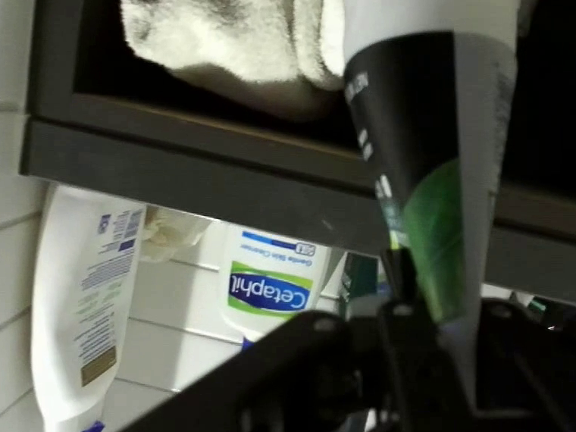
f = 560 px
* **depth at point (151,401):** 63.3 centimetres
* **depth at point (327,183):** 33.7 centimetres
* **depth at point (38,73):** 34.9 centimetres
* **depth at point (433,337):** 11.3 centimetres
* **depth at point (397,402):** 8.9 centimetres
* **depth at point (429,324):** 12.0 centimetres
